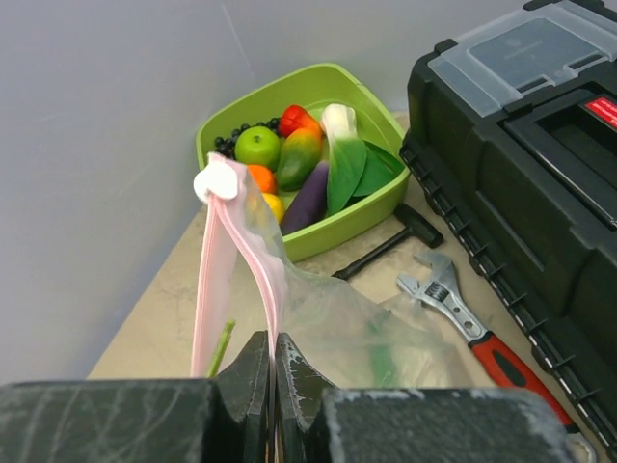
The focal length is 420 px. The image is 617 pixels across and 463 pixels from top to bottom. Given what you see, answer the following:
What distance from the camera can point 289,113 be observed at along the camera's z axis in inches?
27.87

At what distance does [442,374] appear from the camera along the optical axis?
0.411 metres

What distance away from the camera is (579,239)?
268 mm

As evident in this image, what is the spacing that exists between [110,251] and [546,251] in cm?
55.6

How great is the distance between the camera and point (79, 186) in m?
0.553

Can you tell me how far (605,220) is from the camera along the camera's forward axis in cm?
27.2

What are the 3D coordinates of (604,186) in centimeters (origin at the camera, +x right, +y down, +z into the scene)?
(19.3, -2.9, 28.6)

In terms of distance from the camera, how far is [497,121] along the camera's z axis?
34.8 cm

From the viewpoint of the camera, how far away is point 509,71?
0.377 meters

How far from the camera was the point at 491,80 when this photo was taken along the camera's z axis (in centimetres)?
37.7

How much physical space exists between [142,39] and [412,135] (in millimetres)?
417

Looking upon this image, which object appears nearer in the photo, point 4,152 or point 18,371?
point 4,152

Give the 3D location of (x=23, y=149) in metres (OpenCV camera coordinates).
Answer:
(-0.348, -0.101, 0.484)

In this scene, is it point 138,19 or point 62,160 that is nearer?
point 62,160

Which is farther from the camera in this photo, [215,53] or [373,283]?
[215,53]

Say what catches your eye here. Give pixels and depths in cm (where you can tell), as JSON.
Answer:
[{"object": "hanging zip-top bag", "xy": [345, 319]}, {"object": "lime-green tray", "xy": [364, 217], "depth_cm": 53.9}, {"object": "zipper", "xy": [207, 290]}]

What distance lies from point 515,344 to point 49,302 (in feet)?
1.867

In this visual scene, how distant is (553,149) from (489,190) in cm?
5.8
